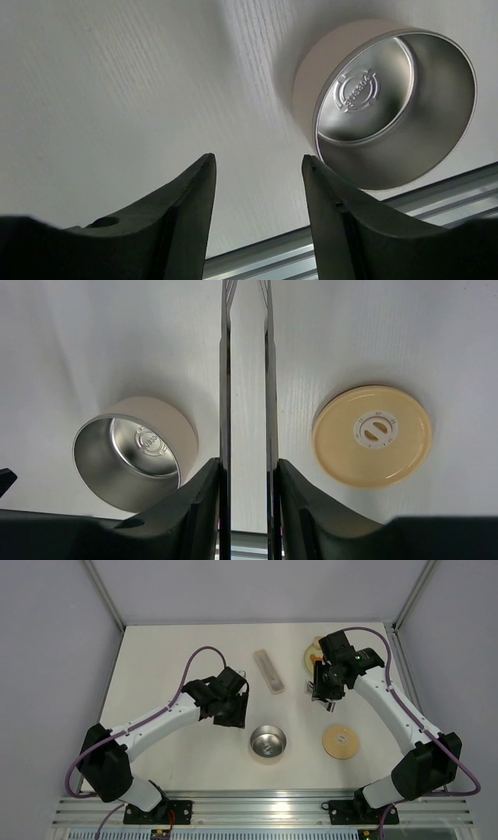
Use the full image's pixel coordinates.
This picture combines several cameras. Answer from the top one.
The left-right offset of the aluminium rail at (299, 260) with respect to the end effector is 3.8 centimetres right.
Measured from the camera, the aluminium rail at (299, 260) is 34.2 centimetres away.
